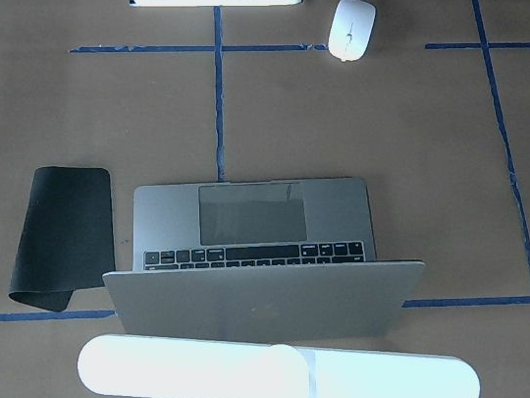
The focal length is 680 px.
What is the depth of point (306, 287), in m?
0.67
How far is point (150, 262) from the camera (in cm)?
84.6
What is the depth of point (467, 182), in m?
0.92
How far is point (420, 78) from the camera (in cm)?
98.9
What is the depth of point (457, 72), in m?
1.00
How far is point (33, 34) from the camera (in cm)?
99.3
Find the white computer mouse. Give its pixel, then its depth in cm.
(353, 21), 100.1 cm
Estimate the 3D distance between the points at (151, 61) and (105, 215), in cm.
25.0
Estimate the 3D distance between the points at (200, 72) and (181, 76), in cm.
2.9
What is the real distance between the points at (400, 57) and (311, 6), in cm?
15.8
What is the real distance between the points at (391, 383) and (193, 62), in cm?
65.3
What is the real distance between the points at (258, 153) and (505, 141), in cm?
35.1
